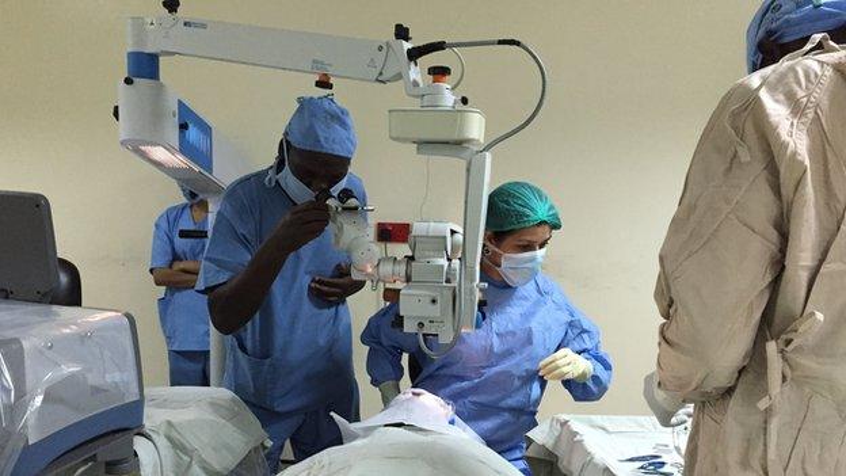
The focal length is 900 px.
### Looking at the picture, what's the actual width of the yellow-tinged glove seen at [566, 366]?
About 0.09 m.

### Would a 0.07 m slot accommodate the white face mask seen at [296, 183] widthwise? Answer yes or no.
No.

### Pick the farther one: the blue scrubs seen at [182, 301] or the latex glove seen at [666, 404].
The blue scrubs.

